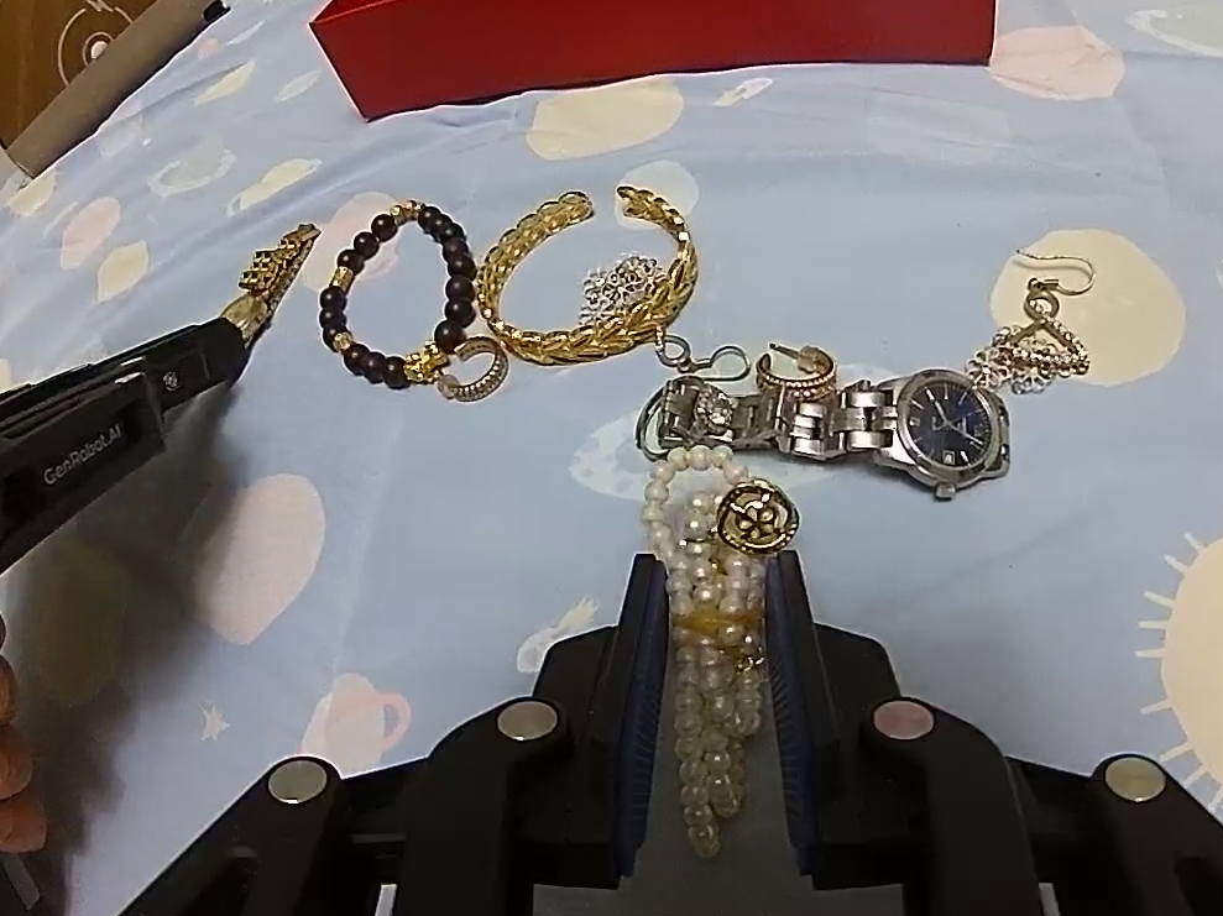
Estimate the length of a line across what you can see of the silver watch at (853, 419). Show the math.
True size ≈ 7.6 cm
Edge pixels: (659, 391), (1007, 443)
Size in pixels = √((1007 − 659)² + (443 − 391)²) = 352 px
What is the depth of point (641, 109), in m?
0.236
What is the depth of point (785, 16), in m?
0.219
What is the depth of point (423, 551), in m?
0.159
